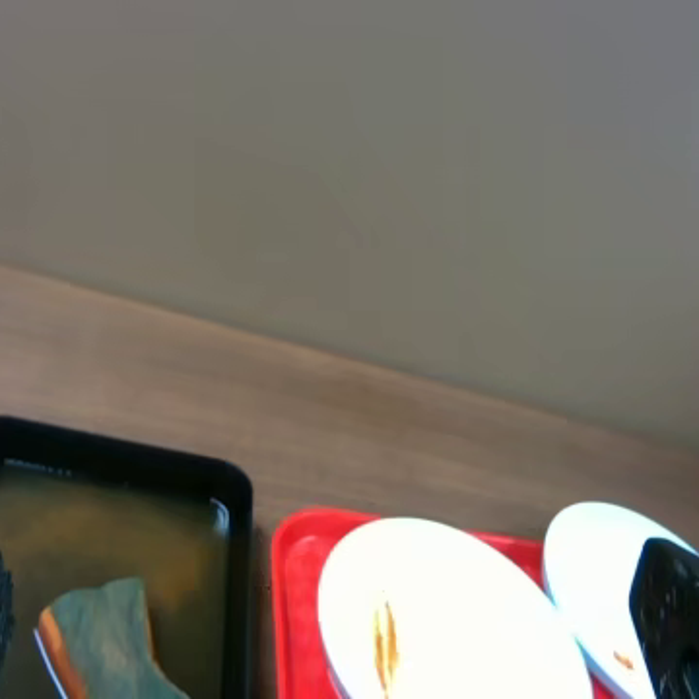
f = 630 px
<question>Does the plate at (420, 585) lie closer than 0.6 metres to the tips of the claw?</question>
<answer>Yep</answer>
